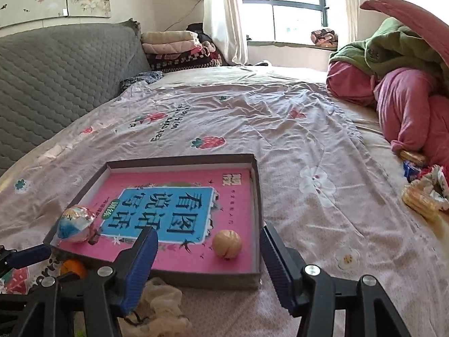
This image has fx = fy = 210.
Hauling the pale walnut-like ball at x=227, y=242 over to the wrapped blue-and-white ball at x=75, y=223, which side of the pale walnut-like ball at x=227, y=242 is the trailing side, right or left?
Answer: right
If the pale walnut-like ball at x=227, y=242 is tapped gently on its left side as the camera sees it, so it shifts a bit, are the wrapped blue-and-white ball at x=75, y=223 and the pale walnut-like ball at x=227, y=242 further apart or closer together afterwards?
Answer: further apart
